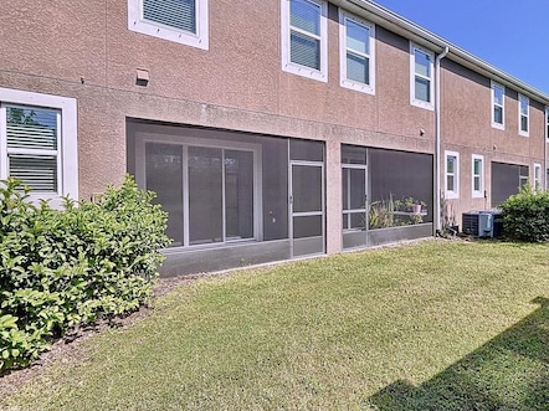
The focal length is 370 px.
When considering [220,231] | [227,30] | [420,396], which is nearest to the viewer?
[420,396]

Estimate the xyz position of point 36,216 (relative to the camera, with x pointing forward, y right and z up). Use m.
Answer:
(4.14, -2.41, -0.11)

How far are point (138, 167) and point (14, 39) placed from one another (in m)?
3.14

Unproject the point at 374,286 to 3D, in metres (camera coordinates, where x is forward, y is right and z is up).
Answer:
(6.44, 1.78, -1.42)

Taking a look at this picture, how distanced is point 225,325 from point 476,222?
418 inches

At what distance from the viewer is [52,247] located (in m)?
4.18

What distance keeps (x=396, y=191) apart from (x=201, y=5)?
7.98 m

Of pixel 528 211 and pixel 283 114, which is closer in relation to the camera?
pixel 283 114

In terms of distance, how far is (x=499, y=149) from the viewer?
14.8 metres

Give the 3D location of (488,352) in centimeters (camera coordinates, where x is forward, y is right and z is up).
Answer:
(367, 222, -152)

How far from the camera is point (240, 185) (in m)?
9.66

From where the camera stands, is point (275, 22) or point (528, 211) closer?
point (275, 22)

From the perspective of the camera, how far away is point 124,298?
5183 millimetres

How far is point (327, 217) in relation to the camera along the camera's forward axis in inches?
365

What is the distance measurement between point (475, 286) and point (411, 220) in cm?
593

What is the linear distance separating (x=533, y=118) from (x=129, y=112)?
62.2 feet

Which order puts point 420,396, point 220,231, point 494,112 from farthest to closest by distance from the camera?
point 494,112, point 220,231, point 420,396

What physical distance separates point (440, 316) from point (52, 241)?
469cm

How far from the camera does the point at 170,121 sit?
6.83 m

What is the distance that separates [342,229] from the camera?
974 cm

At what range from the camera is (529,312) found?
477 centimetres

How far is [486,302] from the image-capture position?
5287 millimetres

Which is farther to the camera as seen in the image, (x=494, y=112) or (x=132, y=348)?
(x=494, y=112)
